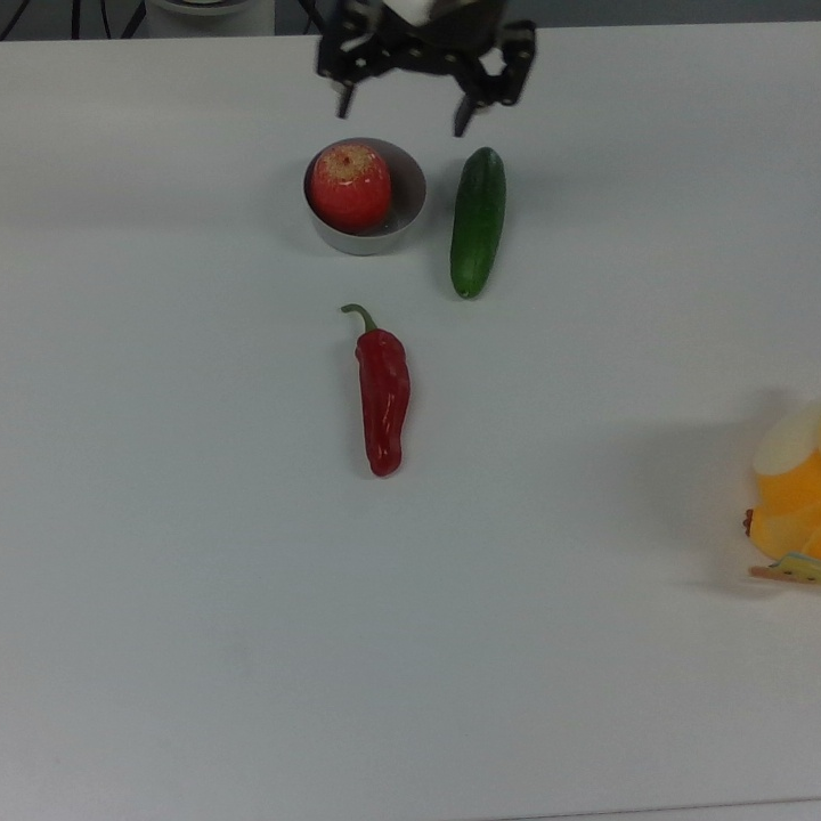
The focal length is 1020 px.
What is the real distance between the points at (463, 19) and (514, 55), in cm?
7.4
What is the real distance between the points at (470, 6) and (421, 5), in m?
0.069
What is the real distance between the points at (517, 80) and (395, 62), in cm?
9.1
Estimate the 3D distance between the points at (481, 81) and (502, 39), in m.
0.039
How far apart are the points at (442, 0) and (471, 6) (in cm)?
5.0
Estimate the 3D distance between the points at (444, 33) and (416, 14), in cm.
7.6
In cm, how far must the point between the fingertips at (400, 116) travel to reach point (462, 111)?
4.7
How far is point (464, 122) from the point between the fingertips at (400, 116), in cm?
5.0
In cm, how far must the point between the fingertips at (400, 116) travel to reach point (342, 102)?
5.1
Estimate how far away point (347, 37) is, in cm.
70.0
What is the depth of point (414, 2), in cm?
58.2
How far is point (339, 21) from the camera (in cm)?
69.1
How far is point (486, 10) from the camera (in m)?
0.645
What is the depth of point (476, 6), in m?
0.637
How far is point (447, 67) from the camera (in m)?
0.710
